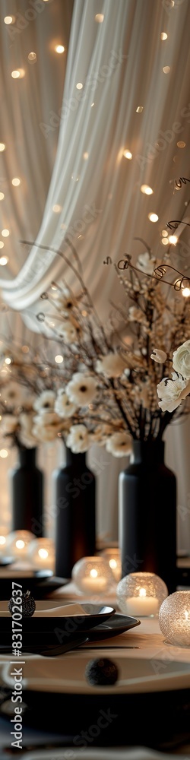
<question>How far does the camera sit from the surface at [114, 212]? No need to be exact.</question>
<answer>10 ft</answer>
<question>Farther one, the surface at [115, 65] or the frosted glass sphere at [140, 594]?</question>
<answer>the surface at [115, 65]</answer>
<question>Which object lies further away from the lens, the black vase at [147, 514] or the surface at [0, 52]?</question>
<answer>the surface at [0, 52]</answer>
